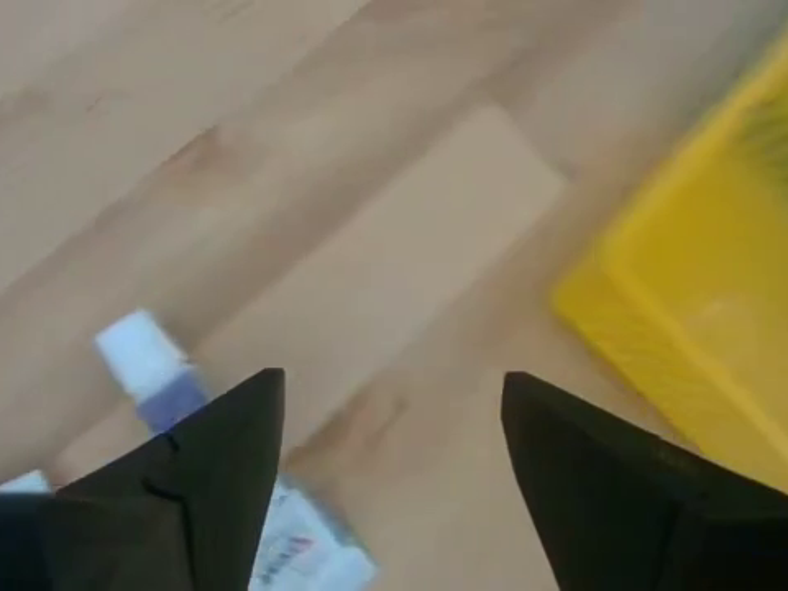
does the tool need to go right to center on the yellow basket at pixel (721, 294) Yes.
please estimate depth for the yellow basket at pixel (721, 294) 0.181 meters.
